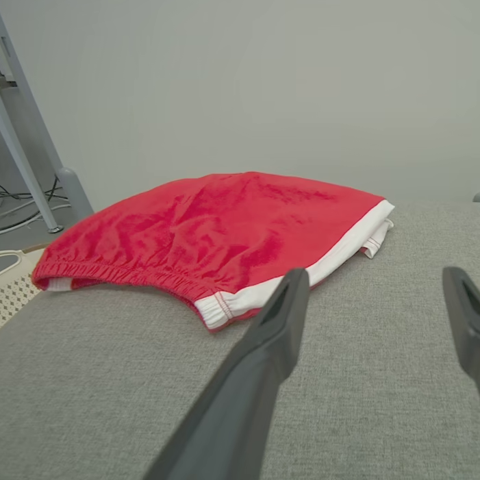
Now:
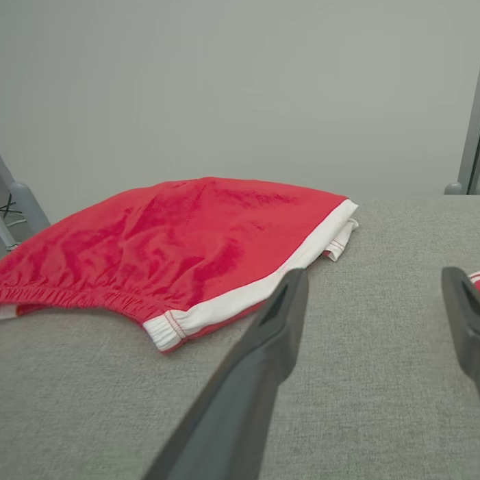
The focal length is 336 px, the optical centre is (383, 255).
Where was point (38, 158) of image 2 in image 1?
[87, 147]
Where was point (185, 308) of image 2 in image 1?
[233, 291]
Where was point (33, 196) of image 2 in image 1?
[79, 182]
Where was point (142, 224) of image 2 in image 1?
[191, 211]
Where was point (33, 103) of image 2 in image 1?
[87, 95]
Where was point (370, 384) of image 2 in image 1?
[405, 376]
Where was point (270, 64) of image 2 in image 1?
[311, 67]
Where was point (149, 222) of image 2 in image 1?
[197, 210]
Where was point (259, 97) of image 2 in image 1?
[298, 99]
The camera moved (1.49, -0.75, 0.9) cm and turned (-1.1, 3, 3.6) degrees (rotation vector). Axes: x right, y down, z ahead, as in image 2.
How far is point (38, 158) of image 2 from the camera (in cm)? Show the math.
In image 1: (87, 147)
Lens distortion: too large to triangulate
Depth by eye: about 63.7 cm
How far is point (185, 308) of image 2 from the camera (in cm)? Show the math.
In image 1: (233, 291)
Lens distortion: small
Without the rotation = (233, 291) rotated by (1.1, -3, -3.6) degrees = (214, 295)
Shift in x = 214 - 185 = 29 px
Pixels from centre = 214 - 383 = -169 px
Depth = (focal length * move right - pixels from centre * move ahead) / shift = (336 * 1.49 - (-169) * 0.9) / 29 = (500.64 - (-152.1)) / 29 = 652.74 / 29 = 22.5 cm
